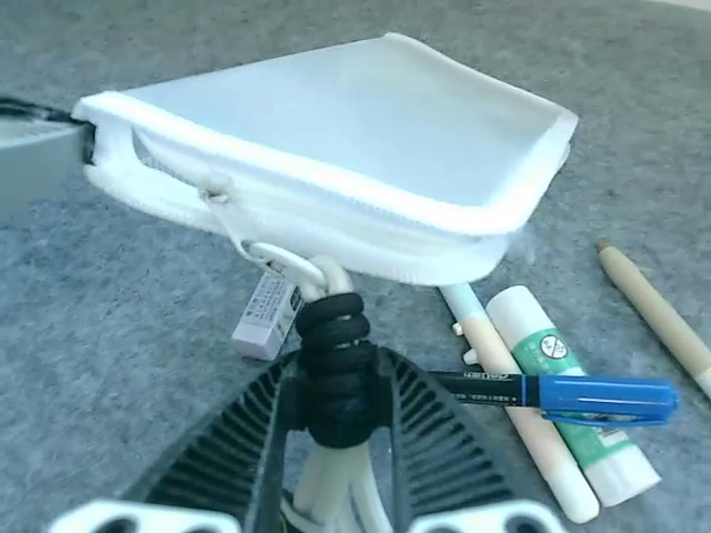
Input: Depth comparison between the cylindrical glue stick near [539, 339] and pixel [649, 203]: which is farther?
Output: Pixel [649, 203]
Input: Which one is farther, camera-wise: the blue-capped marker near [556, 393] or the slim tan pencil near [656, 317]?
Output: The slim tan pencil
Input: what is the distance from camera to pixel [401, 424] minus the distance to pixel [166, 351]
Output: Around -11.5 cm
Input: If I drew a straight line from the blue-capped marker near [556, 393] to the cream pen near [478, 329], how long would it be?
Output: Around 4.1 cm
